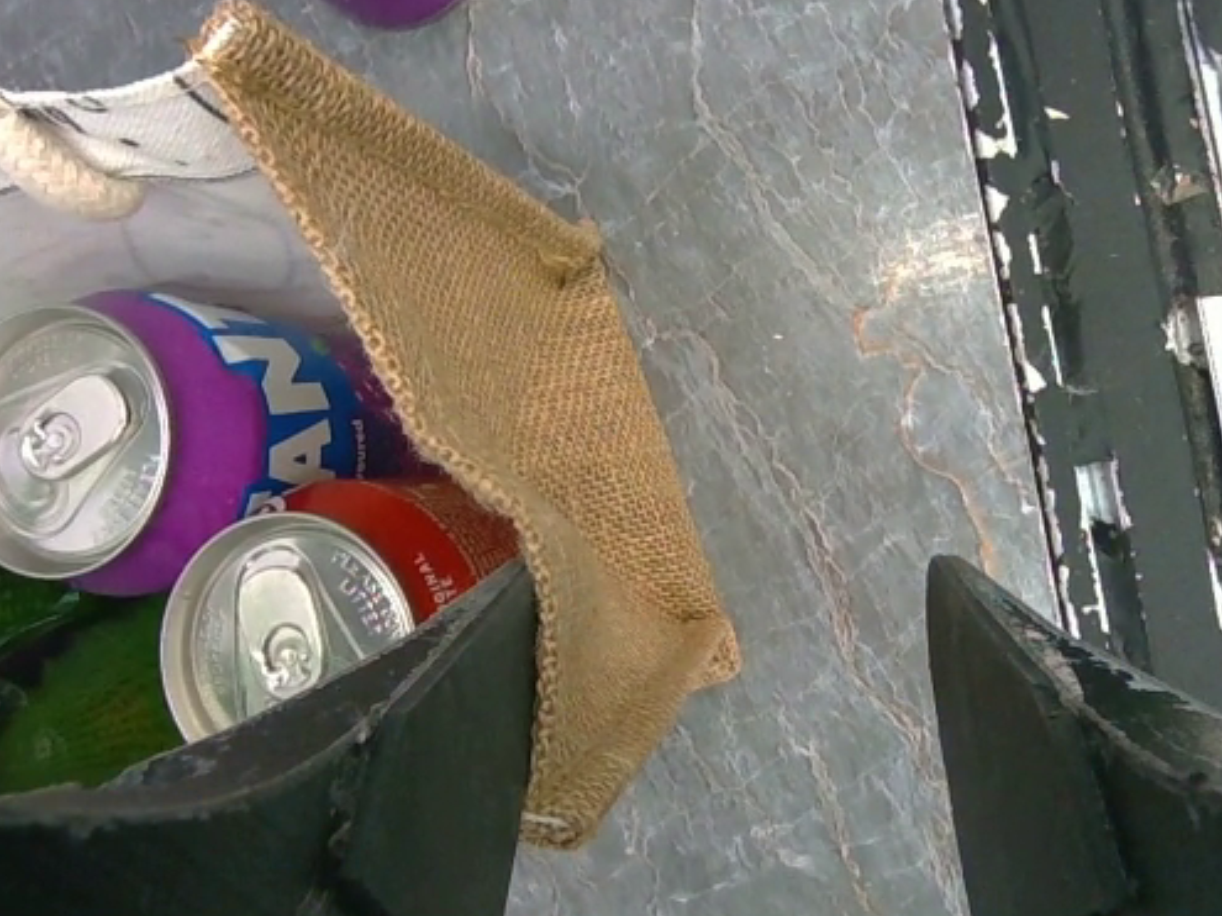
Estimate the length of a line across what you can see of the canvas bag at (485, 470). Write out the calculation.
Actual span ≈ 20.2 cm
Endpoints: (37, 93), (730, 677)
Span in pixels = sqrt((730 - 37)^2 + (677 - 93)^2) = 906 px
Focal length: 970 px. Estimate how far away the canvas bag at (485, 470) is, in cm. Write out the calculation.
Distance from the camera = focal length * actual span / span in pixels = 970 * 20.2 / 906 = 21.6 cm
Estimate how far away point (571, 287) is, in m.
0.271
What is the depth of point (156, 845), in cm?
4.9
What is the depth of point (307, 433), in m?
0.212
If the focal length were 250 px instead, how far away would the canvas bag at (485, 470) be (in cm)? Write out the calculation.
Distance from the camera = focal length * actual span / span in pixels = 250 * 20.2 / 906 = 5.6 cm
